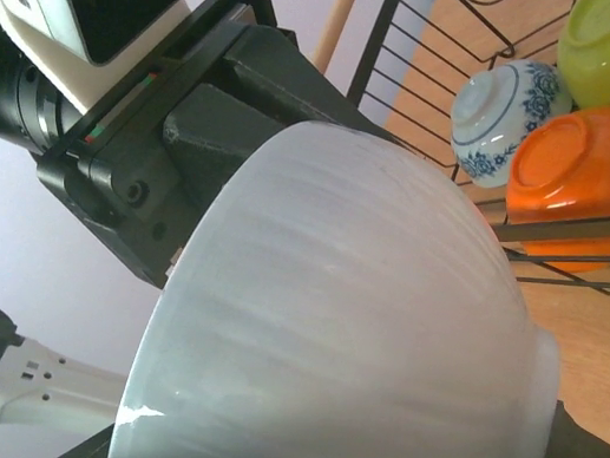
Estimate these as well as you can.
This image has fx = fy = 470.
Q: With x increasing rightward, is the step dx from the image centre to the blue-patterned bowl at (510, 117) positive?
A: Yes.
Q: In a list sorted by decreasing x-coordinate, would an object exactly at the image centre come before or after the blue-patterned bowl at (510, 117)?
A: After.
